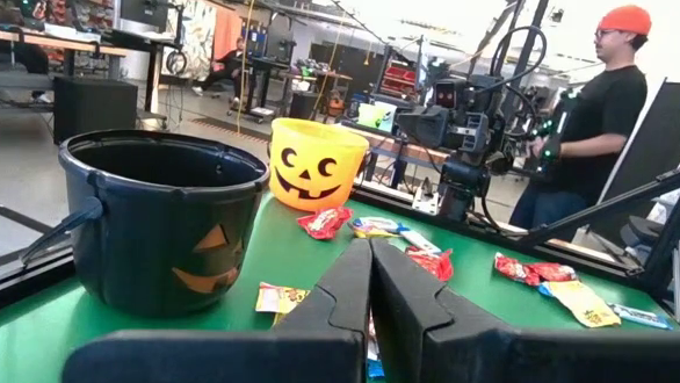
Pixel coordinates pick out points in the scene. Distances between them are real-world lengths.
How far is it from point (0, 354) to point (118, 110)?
3.447 meters

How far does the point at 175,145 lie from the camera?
417 millimetres

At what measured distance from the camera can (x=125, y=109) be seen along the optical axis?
3237 mm

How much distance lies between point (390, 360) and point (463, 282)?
50.0 centimetres

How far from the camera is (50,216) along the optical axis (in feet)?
6.810

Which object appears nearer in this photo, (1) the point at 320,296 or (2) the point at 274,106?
(1) the point at 320,296

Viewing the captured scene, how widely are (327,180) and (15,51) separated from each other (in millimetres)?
3504

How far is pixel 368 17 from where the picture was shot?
408.1cm

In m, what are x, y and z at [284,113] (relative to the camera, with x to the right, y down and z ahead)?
(-0.699, -0.992, 4.762)

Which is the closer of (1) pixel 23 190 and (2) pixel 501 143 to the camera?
(2) pixel 501 143

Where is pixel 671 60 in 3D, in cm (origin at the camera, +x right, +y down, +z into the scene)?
(353.1, -139.2, 398.9)

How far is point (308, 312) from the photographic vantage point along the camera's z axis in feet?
0.209

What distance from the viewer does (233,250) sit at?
33.4 centimetres

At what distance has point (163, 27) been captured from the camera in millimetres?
3529

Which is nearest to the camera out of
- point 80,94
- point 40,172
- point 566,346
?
point 566,346

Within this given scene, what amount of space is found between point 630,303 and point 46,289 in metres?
0.794

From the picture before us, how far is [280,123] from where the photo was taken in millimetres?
696

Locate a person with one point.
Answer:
(591, 118)
